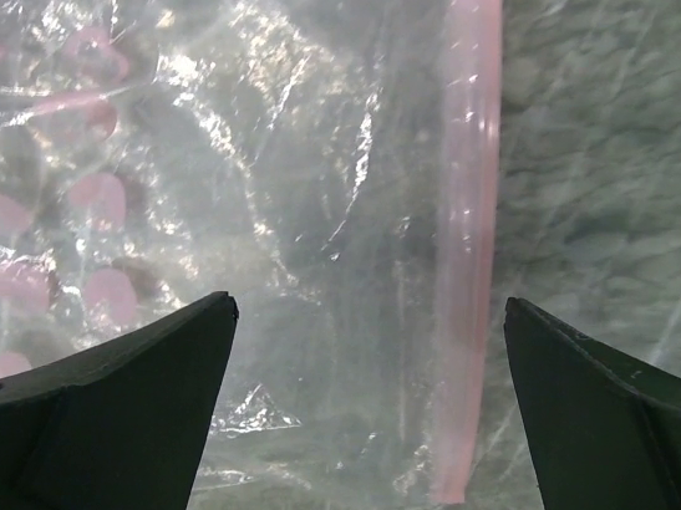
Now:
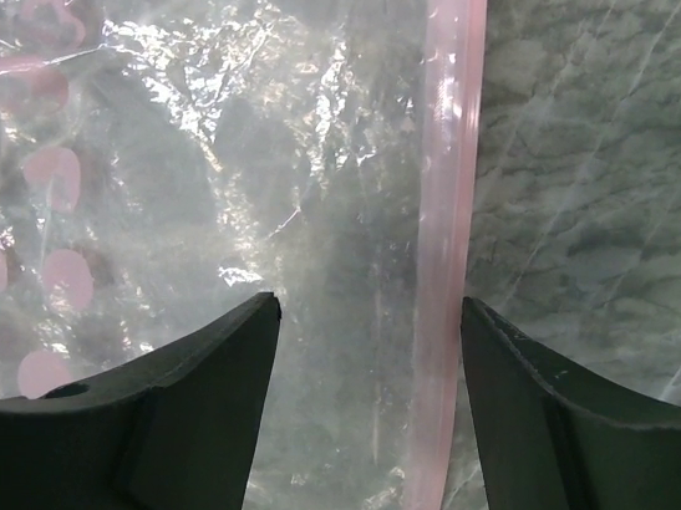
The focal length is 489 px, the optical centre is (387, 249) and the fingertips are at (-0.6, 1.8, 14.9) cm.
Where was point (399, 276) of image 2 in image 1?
[421, 271]
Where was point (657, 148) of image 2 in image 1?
[636, 146]
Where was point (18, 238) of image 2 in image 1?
[58, 259]
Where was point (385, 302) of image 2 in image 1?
[408, 296]
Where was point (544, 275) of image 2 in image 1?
[546, 261]
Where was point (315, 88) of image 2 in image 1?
[340, 107]
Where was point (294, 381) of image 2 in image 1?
[329, 374]
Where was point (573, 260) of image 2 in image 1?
[570, 247]
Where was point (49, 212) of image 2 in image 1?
[88, 233]
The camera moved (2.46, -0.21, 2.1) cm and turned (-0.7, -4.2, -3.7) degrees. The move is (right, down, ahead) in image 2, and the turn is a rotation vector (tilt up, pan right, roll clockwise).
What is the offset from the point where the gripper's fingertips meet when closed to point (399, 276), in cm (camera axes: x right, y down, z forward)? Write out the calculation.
In image 1: (421, 271)
Lens distortion: small
With the camera's turn undone = (421, 271) rotated by (0.7, 4.2, 3.7) degrees = (456, 268)
Shift in x = 456 − 399 = 57 px
Pixels from centre = 456 − 387 = 69 px
Depth = (focal length × move right − pixels from centre × move ahead) ÷ shift = (489 × 2.46 − 69 × 2.1) ÷ 57 = (1202.94 − 144.9) ÷ 57 = 1058.04 ÷ 57 = 18.6 cm
Right of the camera = (x − centre x) × depth ÷ focal length = (399 − 387) × 18.6 ÷ 489 = 0.5 cm
Down from the camera = (y − centre y) × depth ÷ focal length = (276 − 249) × 18.6 ÷ 489 = 1.0 cm
From the fingertips = (right, down, depth) − fingertips = (0.5, 1.0, 18.6) − (-0.6, 1.8, 14.9) = (1.1, -0.8, 3.7) cm
Between the fingers? no
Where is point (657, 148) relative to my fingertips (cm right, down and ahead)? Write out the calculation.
In image 1: (636, 146)
Lens distortion: small
With the camera's turn undone = (636, 146) rotated by (0.7, 4.2, 3.7) degrees = (690, 153)
Shift in x = 690 − 657 = 33 px
Pixels from centre = 690 − 387 = 303 px
Depth = (focal length × move right − pixels from centre × move ahead) ÷ shift = (489 × 2.46 − 303 × 2.1) ÷ 33 = (1202.94 − 636.3) ÷ 33 = 566.64 ÷ 33 = 17.2 cm
Right of the camera ≈ 9.7 cm
Down from the camera ≈ -3.6 cm
From the fingertips = (right, down, depth) − fingertips = (9.7, -3.6, 17.2) − (-0.6, 1.8, 14.9) = (10.3, -5.4, 2.3) cm
Between the fingers? no
